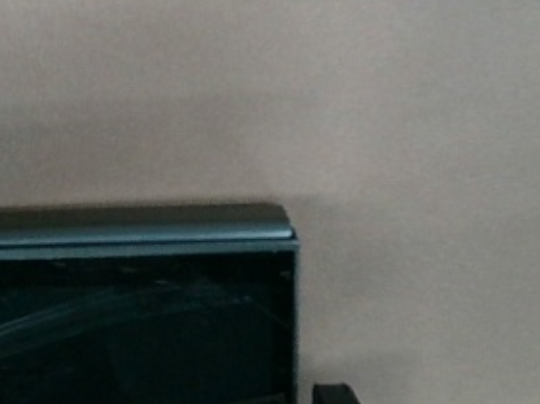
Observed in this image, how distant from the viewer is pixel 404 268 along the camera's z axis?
16.2 centimetres

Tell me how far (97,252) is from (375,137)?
59mm

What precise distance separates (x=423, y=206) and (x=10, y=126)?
0.084 meters

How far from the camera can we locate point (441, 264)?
0.162m

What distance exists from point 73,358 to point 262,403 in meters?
0.038

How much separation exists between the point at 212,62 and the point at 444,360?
0.082 metres

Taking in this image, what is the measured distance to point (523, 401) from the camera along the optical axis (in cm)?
17.6

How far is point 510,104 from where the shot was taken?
0.500 feet

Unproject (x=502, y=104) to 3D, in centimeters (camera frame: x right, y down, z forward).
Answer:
(4.4, -1.9, 15.2)

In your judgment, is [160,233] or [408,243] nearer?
[160,233]

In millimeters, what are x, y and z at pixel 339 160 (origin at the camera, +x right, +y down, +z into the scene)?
(13, -8, 152)

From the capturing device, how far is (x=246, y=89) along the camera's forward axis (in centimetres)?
14.4

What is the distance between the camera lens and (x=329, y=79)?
14.6cm

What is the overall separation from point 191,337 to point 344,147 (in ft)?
0.156

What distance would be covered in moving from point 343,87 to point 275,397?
0.061 meters

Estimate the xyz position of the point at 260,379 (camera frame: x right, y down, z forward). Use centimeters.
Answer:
(-0.2, 3.4, 14.8)

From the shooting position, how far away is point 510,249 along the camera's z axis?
0.163 metres

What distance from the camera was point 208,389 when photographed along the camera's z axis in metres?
0.148

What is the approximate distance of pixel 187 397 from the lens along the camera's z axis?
0.148 meters
